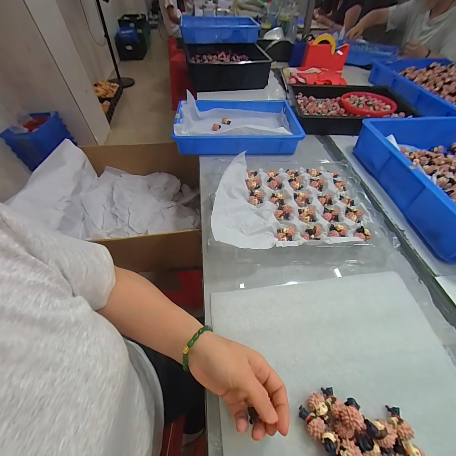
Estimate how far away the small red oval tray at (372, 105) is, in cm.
74.2
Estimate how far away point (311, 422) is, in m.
0.239
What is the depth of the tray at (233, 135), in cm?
65.2
